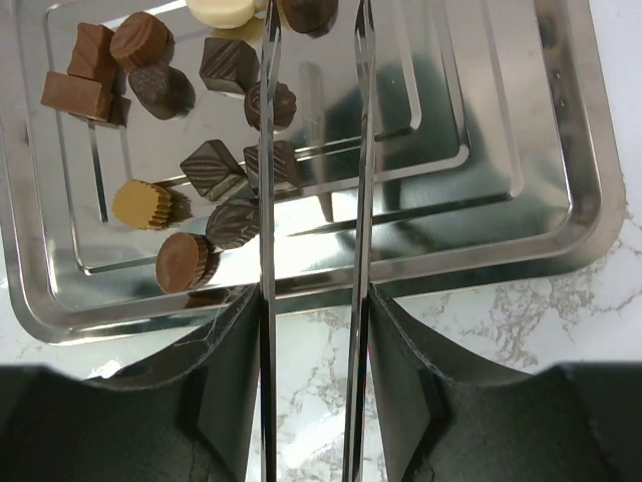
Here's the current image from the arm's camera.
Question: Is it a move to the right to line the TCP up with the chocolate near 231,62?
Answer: no

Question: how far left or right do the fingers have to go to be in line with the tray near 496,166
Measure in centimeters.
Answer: 9.5 cm to the right, roughly.

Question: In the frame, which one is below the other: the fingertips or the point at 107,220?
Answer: The fingertips appear below the point at 107,220 in the frame.

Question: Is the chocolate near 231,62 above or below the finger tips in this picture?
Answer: The chocolate near 231,62 appears above the finger tips in the picture.

